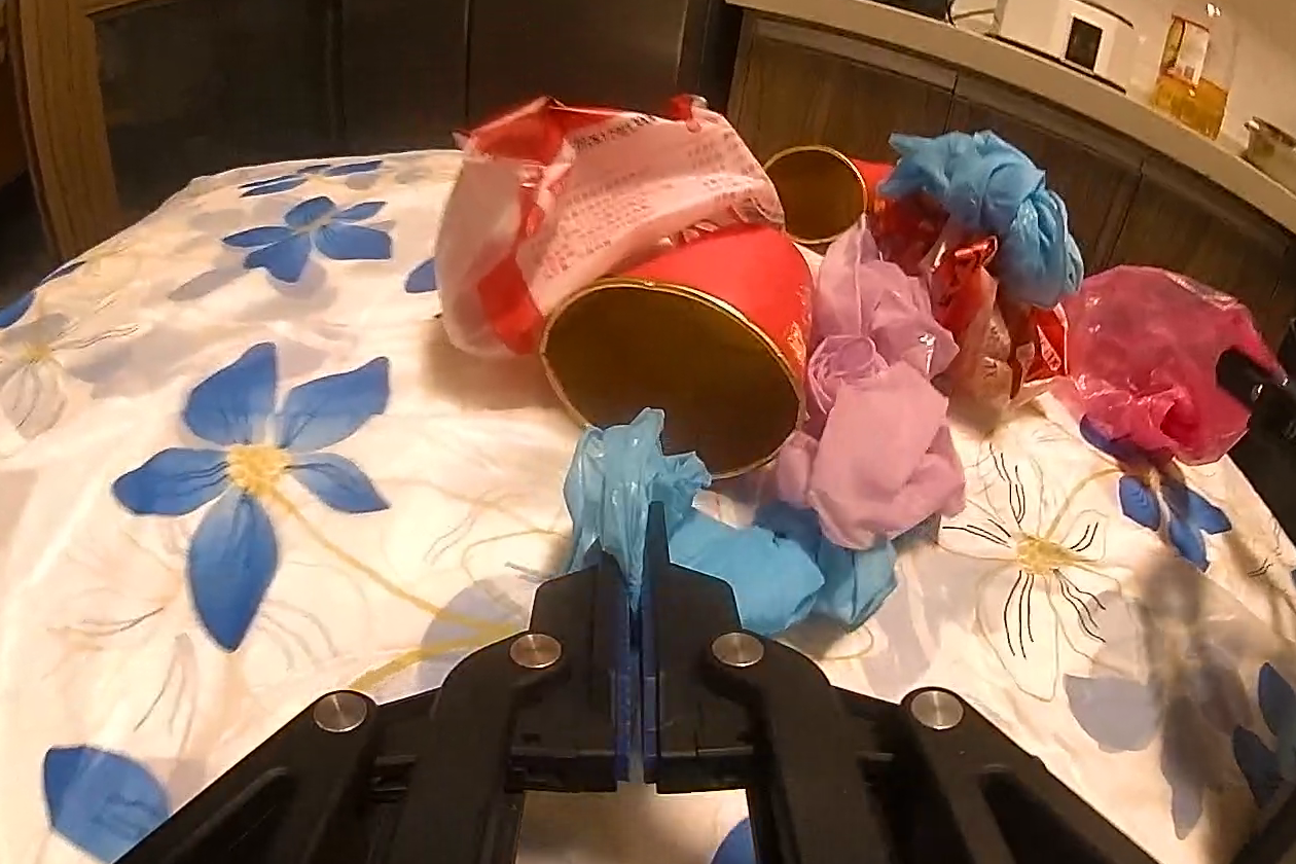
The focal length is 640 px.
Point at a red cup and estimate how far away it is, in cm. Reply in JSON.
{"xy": [697, 332], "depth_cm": 17.1}
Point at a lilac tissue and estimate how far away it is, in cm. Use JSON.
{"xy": [874, 467], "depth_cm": 15.1}
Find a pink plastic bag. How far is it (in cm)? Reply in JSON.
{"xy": [1149, 336], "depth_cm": 22.3}
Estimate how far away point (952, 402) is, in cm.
24.2
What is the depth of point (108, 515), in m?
0.132
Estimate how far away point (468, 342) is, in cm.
19.4
